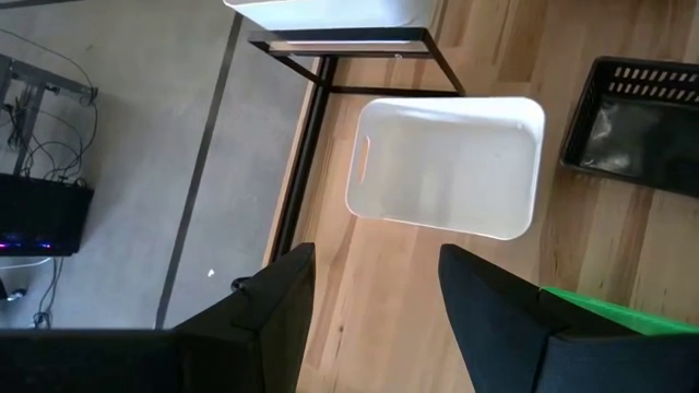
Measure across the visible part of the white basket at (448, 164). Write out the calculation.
Physical span ≈ 15.6 cm
Edges: (435, 227), (455, 98)
Apparent span = √((455 - 435)² + (227 - 98)²) = 131 px
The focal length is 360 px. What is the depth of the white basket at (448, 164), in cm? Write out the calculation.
Distance = focal length × physical span / apparent span = 360 × 15.6 / 131 = 42.9 cm
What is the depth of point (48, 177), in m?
2.57
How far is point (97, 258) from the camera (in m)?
2.32
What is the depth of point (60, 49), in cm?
297.2
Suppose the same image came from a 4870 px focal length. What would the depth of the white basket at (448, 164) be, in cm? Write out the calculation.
Distance = focal length × physical span / apparent span = 4870 × 15.6 / 131 = 579.9 cm
